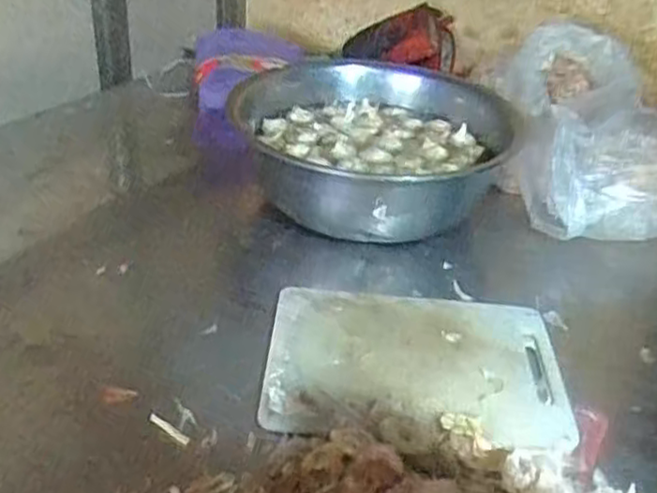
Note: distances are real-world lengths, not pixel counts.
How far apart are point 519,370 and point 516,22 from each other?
1.154 meters

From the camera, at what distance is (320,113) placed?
3.871 ft

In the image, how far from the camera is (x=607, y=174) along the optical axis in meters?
1.071

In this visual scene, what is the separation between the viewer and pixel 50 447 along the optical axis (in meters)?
0.709

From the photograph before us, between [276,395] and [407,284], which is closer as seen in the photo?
[276,395]

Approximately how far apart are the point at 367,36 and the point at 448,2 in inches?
12.73

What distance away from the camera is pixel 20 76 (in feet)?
4.502

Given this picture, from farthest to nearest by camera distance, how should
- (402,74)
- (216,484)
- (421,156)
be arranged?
(402,74), (421,156), (216,484)

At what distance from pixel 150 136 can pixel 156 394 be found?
755 mm

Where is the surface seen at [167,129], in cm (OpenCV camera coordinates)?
(-29.4, -21.4, 129.8)

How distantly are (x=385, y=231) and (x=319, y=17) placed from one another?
829mm

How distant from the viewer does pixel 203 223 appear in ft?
3.447

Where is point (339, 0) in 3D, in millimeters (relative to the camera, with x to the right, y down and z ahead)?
(25, -546, 1558)

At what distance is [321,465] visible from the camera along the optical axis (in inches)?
26.39

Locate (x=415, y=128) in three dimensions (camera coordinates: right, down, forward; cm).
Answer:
(14.5, -19.6, 116.5)

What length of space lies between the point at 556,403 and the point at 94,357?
53.0 centimetres

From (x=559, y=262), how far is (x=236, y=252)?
0.475m

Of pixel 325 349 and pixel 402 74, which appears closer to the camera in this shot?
pixel 325 349

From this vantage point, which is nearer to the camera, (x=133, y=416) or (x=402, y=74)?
(x=133, y=416)

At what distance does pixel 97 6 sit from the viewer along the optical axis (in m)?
1.437

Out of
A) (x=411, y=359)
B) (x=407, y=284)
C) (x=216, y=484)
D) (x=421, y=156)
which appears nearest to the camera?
(x=216, y=484)

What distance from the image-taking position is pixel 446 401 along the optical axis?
2.524 feet

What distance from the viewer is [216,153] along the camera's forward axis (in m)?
1.193
